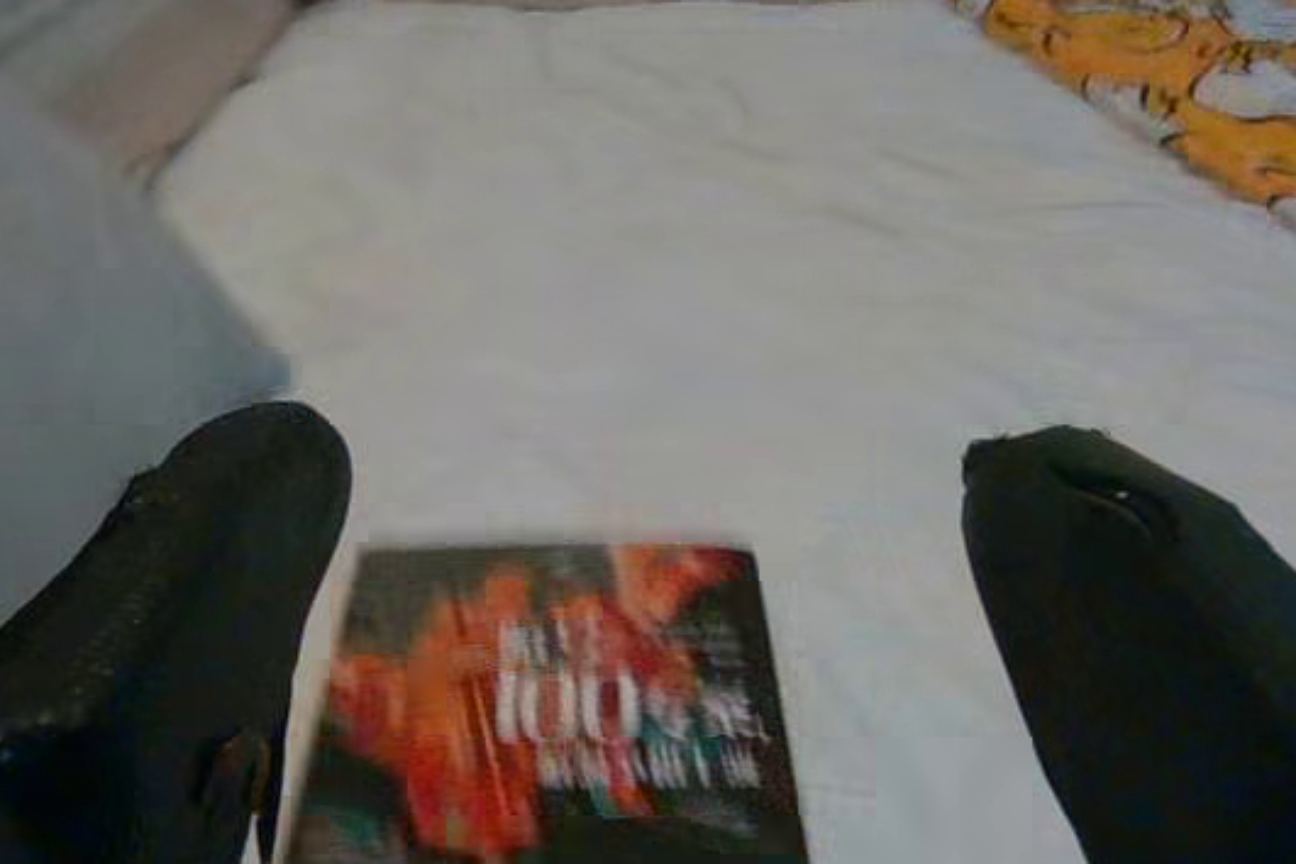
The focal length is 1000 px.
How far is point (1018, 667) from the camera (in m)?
0.090
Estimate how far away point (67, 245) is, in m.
0.316
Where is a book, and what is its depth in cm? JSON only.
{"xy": [552, 765], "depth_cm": 29.5}
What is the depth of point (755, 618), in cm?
34.6
